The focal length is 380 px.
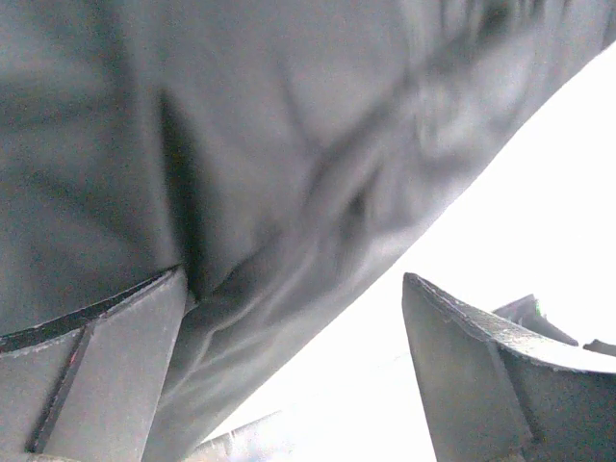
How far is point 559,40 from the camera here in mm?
221

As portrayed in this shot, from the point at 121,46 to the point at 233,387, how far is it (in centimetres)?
17.4

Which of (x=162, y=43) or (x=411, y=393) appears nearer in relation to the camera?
(x=162, y=43)

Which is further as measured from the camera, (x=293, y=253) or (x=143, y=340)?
(x=293, y=253)

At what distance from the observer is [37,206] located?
4.24 inches

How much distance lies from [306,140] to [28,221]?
98 mm

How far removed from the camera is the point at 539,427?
0.199ft

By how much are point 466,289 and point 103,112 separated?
1.067 feet

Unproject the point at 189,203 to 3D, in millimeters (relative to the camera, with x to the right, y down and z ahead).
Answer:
(-41, -10, 130)

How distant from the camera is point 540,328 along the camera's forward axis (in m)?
0.432

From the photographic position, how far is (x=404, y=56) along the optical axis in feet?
0.530

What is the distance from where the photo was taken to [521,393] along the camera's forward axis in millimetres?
65

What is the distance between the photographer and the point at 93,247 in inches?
4.75

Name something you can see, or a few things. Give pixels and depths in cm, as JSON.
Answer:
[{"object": "black cloth", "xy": [240, 144], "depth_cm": 13.1}]

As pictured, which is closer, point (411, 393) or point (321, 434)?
point (321, 434)

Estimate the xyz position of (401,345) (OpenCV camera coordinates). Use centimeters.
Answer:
(8.2, 9.6, 32.2)

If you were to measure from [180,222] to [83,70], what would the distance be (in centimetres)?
5.4

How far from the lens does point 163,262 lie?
0.134 m
